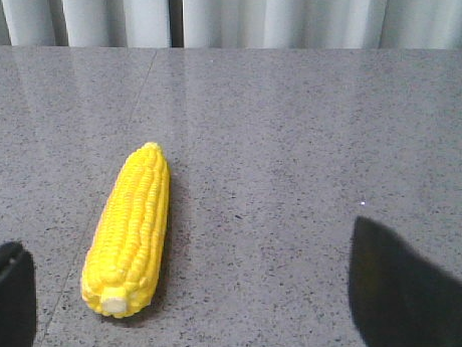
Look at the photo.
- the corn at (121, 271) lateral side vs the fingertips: left
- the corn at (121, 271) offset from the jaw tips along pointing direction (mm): 159
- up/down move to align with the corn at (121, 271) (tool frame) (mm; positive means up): -113
